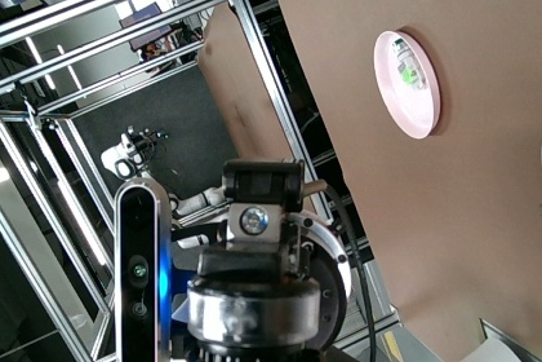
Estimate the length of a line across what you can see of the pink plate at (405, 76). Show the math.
Actual size ≈ 17.8 cm
Edge pixels: (390, 31), (425, 135)
Apparent size = sqrt((425 - 390)^2 + (135 - 31)^2) = 110 px
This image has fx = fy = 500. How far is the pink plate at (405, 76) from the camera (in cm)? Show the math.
Depth = focal length * actual size / apparent size = 500 * 17.8 / 110 = 80.9 cm
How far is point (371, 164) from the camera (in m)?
1.21
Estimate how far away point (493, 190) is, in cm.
73.7
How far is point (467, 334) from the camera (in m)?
1.09
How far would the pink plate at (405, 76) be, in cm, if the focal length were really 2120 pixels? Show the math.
Depth = focal length * actual size / apparent size = 2120 * 17.8 / 110 = 343.1 cm
